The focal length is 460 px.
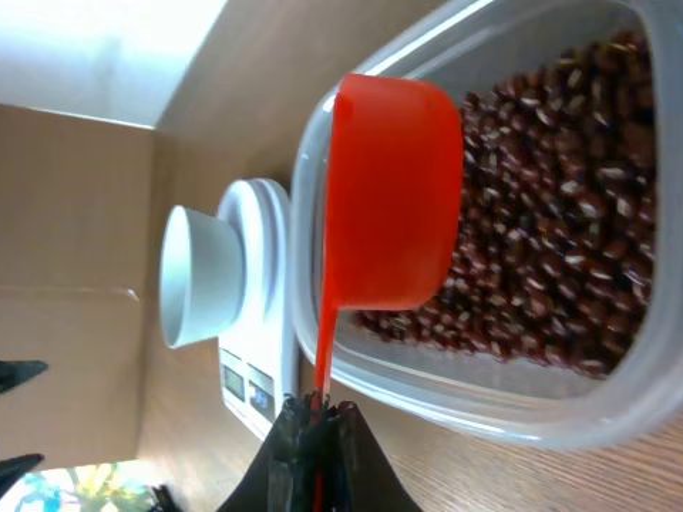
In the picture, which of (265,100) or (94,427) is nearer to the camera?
(265,100)

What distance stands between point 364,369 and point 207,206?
1.745ft

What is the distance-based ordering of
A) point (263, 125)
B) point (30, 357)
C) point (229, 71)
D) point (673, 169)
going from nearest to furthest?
point (673, 169), point (263, 125), point (229, 71), point (30, 357)

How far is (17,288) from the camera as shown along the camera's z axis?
39.55 inches

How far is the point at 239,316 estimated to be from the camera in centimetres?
37.7

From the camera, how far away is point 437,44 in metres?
0.148

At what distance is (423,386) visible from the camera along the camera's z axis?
0.143 meters

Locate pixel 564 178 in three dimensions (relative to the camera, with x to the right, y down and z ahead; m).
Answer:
(0.064, -0.022, 0.135)

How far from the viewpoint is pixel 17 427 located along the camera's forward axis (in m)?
0.991

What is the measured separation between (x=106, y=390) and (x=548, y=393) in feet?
3.887

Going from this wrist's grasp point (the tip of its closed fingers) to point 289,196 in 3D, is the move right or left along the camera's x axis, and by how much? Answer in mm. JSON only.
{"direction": "left", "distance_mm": 43}

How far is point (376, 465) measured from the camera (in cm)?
6.6

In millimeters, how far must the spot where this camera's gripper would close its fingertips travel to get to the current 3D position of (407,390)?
56

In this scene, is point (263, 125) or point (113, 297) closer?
point (263, 125)

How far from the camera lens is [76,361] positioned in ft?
3.457

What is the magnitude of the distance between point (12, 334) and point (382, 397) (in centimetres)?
113.1

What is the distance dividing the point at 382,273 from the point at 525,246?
67 millimetres

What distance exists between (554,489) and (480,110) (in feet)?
0.479

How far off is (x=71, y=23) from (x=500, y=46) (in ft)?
2.589

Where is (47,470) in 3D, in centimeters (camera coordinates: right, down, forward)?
(-66.4, 48.4, 101.7)

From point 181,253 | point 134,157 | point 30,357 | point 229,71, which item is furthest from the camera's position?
point 134,157

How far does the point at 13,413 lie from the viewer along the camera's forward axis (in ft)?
3.247

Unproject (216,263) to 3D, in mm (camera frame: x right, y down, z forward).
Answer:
(-96, 6, 355)

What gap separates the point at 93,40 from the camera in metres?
0.747

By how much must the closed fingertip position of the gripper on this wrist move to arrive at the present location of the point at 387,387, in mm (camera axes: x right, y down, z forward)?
(18, 9, 58)

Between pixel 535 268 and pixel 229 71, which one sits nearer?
pixel 535 268

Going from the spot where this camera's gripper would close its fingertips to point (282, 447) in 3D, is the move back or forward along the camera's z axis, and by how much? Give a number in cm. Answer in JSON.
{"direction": "back", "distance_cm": 2.4}
